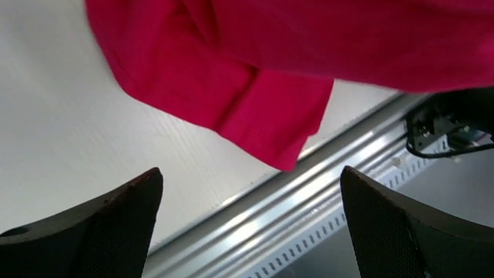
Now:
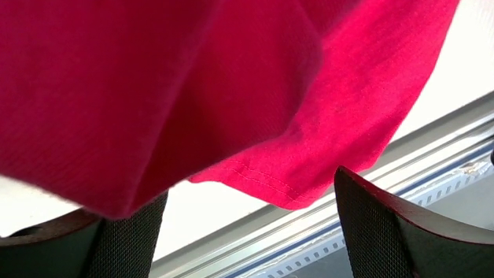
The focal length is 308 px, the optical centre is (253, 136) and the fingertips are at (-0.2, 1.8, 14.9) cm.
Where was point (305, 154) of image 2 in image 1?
[281, 124]
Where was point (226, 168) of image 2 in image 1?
[239, 132]
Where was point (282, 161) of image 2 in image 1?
[269, 129]
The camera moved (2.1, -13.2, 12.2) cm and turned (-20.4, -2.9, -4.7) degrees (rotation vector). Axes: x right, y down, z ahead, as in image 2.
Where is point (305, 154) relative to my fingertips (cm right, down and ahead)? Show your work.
Same point in image 1: (281, 124)
Lens distortion: small
Without the rotation = (281, 124) rotated by (20.4, 2.9, 4.7) degrees = (306, 11)
Parallax in y = 11 − 154 = -143 px
Pixels from centre = 11 − 136 = -125 px
Depth = (focal length × move down − pixels from centre × move ahead) / parallax = (308 × (-13.2) − (-125) × 12.2) / (-143) = (-4065.6 − (-1525)) / (-143) = -2540.6 / (-143) = 17.8 cm
Right of the camera = (x − centre x) × depth / focal length = (305 − 253) × 17.8 / 308 = 3.0 cm
Down from the camera = (y − centre y) × depth / focal length = (154 − 136) × 17.8 / 308 = 1.0 cm
Offset = (right, down, depth) − fingertips = (3.0, 1.0, 17.8) − (-0.2, 1.8, 14.9) = (3.2, -0.8, 2.9) cm
Between the fingers? no
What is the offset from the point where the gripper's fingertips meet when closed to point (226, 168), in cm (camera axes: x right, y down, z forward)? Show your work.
Same point in image 1: (239, 132)
Lens distortion: small
Without the rotation = (239, 132) rotated by (20.4, 2.9, 4.7) degrees = (259, 16)
Parallax in y = 16 − 168 = -152 px
Pixels from centre = 16 − 136 = -120 px
Depth = (focal length × move down − pixels from centre × move ahead) / parallax = (308 × (-13.2) − (-120) × 12.2) / (-152) = (-4065.6 − (-1464)) / (-152) = -2601.6 / (-152) = 17.1 cm
Right of the camera = (x − centre x) × depth / focal length = (226 − 253) × 17.1 / 308 = -1.5 cm
Down from the camera = (y − centre y) × depth / focal length = (168 − 136) × 17.1 / 308 = 1.8 cm
Offset = (right, down, depth) − fingertips = (-1.5, 1.8, 17.1) − (-0.2, 1.8, 14.9) = (-1.3, 0.0, 2.2) cm
Between the fingers? maybe
